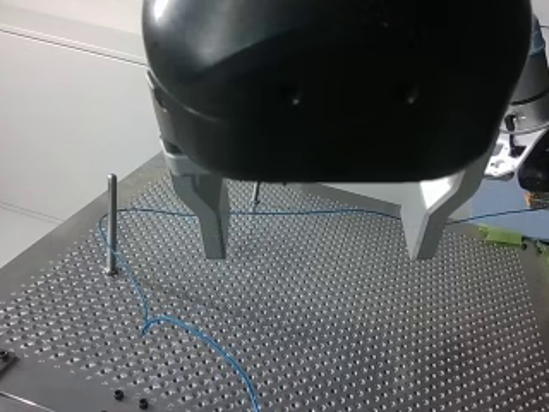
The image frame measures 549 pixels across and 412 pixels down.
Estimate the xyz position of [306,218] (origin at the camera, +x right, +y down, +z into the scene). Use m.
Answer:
(0.061, 0.025, 0.991)

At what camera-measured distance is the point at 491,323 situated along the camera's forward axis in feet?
2.614

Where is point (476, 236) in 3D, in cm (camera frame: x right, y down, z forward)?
(40.4, 6.0, 104.2)

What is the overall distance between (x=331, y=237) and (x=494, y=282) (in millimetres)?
292

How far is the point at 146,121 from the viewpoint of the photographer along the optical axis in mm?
1709

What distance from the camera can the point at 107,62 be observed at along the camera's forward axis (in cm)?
165.5

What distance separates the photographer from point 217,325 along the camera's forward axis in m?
0.696

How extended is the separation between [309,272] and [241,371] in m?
0.263

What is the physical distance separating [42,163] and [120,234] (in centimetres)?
123.2

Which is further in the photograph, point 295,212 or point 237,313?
point 295,212

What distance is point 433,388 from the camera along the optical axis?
25.83 inches

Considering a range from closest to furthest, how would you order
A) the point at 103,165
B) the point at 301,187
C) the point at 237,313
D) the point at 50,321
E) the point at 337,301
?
the point at 50,321
the point at 237,313
the point at 337,301
the point at 301,187
the point at 103,165

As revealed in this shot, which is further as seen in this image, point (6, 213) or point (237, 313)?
point (6, 213)

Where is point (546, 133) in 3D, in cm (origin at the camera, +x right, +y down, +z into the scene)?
(39.1, -10.5, 75.3)

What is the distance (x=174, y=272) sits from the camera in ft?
2.572

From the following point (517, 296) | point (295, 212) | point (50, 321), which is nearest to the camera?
point (50, 321)

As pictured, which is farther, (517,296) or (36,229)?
(36,229)

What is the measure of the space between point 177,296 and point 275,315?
0.141 m

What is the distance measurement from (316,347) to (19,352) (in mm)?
361

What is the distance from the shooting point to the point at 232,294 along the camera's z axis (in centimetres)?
75.9

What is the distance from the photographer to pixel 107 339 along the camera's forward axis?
0.644 metres

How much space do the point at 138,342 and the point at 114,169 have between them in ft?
4.215

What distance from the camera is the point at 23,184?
6.481ft
